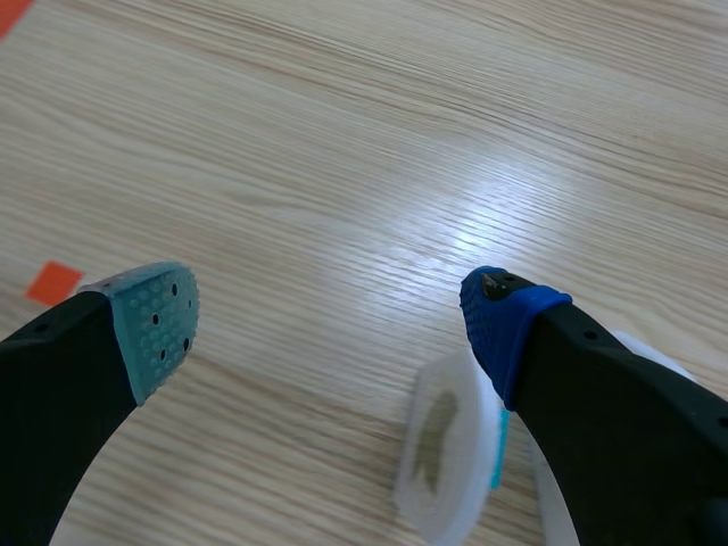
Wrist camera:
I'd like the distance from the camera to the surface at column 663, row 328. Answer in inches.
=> Approximately 9.2 inches.
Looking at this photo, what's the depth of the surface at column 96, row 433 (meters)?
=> Approximately 0.089 meters.
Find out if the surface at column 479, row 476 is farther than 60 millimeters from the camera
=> Yes.
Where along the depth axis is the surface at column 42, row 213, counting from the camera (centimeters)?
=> Approximately 22.1 centimeters.
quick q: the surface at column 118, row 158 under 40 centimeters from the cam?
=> Yes.
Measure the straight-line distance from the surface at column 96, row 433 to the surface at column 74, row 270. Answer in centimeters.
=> Approximately 15.6 centimeters.
